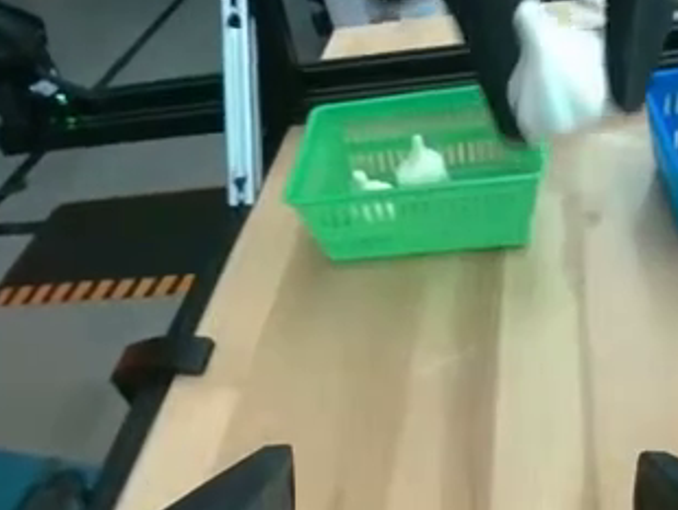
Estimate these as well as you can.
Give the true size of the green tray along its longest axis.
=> Around 167 millimetres.
